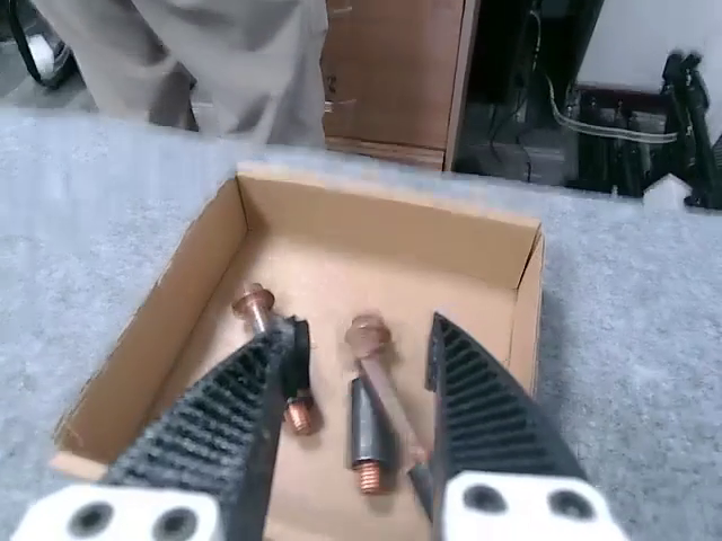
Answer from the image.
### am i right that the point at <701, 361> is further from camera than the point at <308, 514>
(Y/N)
Y

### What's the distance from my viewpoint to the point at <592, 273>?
253 millimetres or so.

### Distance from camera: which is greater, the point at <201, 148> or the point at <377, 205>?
The more distant is the point at <201, 148>.

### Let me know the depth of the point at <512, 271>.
Somewhere near 241 millimetres.

